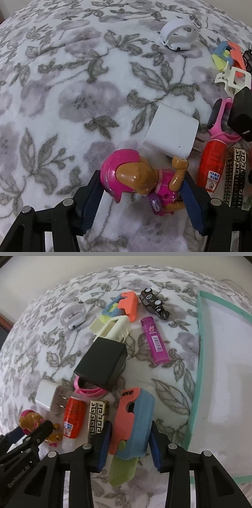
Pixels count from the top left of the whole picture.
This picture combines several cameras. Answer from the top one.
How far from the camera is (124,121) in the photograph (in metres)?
0.156

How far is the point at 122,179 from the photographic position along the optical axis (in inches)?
3.53

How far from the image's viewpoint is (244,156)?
126 millimetres

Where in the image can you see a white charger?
(170, 131)

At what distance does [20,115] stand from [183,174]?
199mm

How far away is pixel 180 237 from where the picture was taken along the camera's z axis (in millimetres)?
112

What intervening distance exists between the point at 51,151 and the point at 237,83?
273 millimetres

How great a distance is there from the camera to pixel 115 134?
0.495 feet

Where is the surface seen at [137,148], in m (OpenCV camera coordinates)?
(0.012, 0.022, 0.146)

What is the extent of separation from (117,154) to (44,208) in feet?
0.353

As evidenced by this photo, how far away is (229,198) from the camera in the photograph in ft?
0.373

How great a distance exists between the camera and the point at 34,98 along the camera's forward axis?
16.9 centimetres

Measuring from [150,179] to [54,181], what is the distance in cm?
10.3

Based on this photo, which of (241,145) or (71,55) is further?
(71,55)

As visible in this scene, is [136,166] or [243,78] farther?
[243,78]

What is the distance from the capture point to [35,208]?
12.3 cm

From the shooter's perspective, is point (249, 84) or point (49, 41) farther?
point (49, 41)

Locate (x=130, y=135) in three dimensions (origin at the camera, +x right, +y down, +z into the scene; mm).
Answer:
(4, 10, 151)
